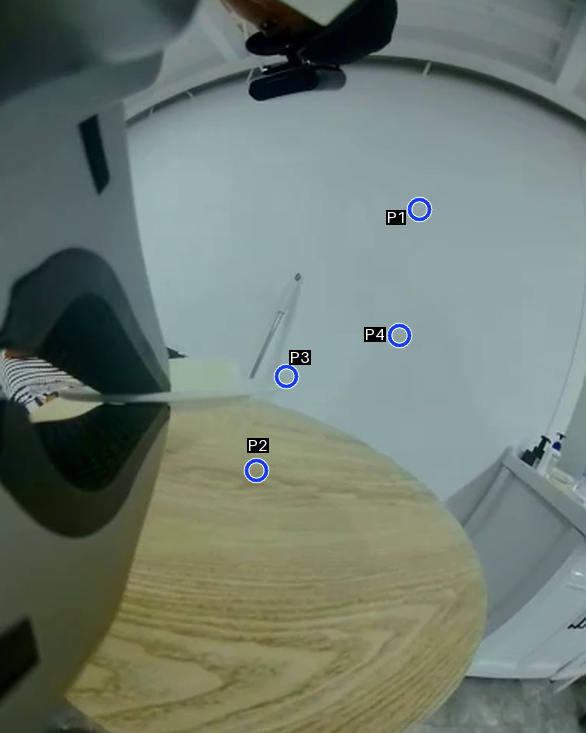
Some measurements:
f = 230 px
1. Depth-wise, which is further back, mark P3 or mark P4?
In this photo, of mark P3 and mark P4, the more distant one is mark P3.
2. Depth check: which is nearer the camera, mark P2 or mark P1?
Looking at mark P2 and mark P1, the camera sits closer to mark P2.
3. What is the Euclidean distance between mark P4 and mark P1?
The real-world distance between mark P4 and mark P1 is approximately 20.5 inches.
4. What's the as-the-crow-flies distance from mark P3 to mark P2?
The real-world distance between mark P3 and mark P2 is approximately 27.9 inches.
